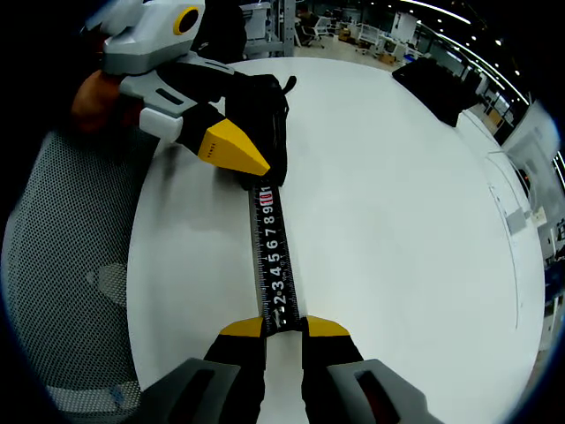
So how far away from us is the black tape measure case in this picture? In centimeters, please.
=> 12.2 cm
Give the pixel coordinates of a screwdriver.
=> no screwdriver in this image
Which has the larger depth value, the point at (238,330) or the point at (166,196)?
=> the point at (166,196)
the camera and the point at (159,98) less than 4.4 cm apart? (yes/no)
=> no
